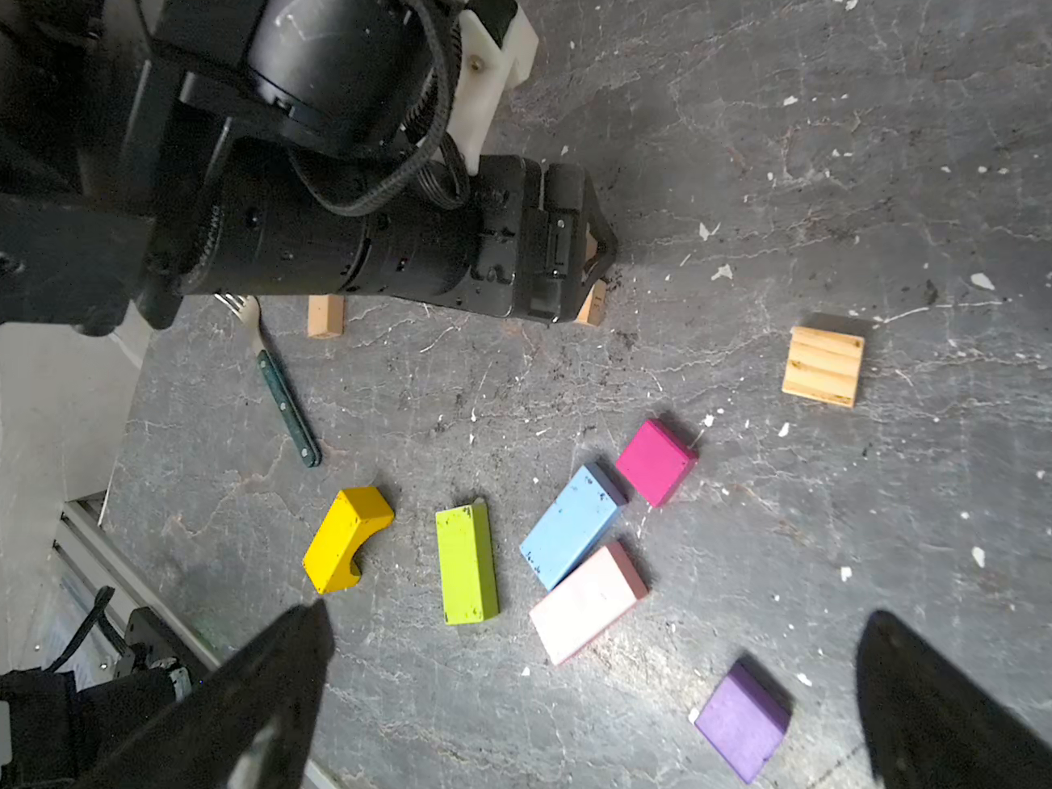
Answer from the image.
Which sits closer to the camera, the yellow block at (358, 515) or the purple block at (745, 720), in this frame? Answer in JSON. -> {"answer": "purple block"}
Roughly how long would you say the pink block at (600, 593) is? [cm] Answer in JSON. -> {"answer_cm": 6.3}
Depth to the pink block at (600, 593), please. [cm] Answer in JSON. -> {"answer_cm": 27.3}
